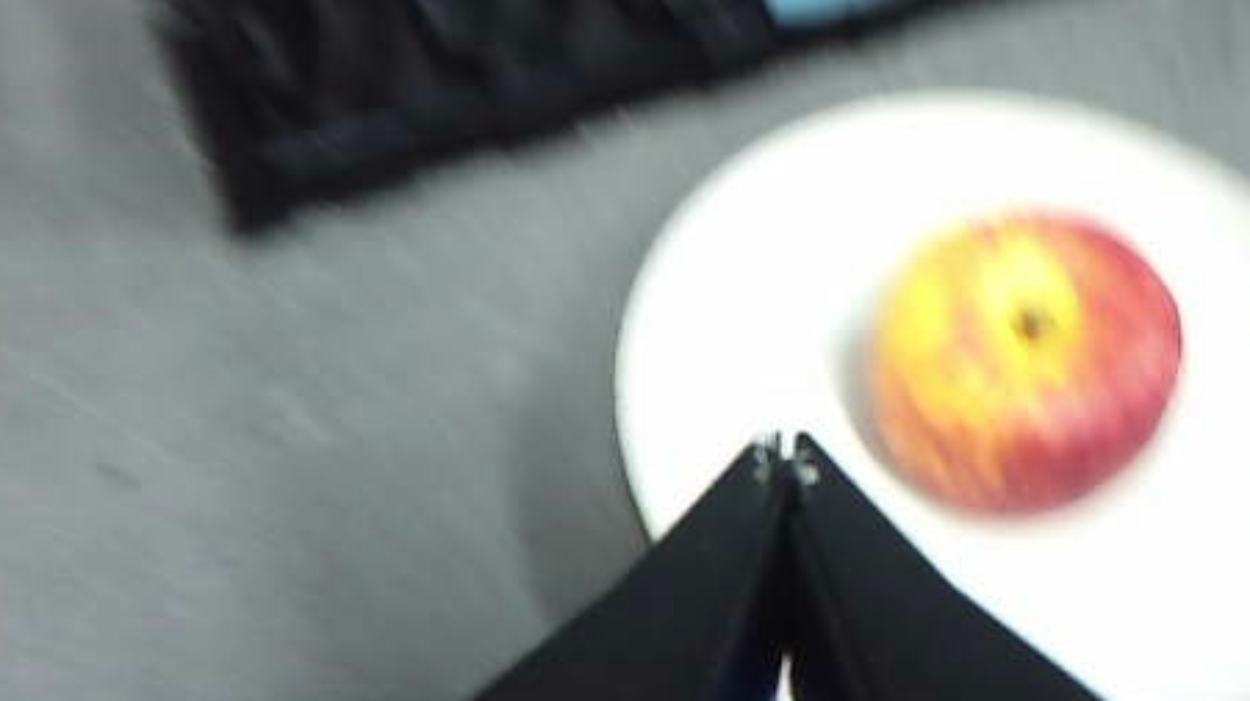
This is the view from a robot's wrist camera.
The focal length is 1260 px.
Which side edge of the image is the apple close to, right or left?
Right.
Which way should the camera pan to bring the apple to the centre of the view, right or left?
Right.
